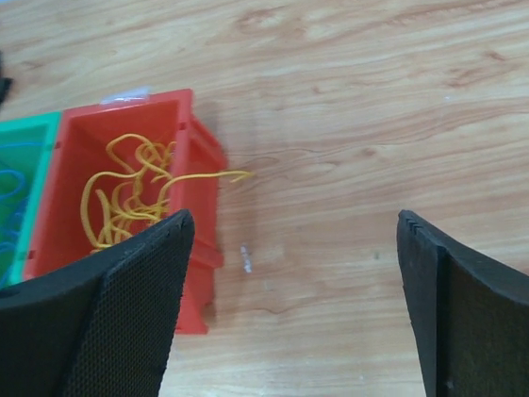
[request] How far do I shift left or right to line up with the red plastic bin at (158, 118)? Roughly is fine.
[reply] 12 cm to the left.
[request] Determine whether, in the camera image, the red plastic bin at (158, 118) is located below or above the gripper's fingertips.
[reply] In the camera image, the red plastic bin at (158, 118) is above the gripper's fingertips.
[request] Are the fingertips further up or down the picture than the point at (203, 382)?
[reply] The fingertips are further up in the picture.
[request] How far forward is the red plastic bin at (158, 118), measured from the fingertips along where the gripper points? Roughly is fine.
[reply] Estimated 17 cm.
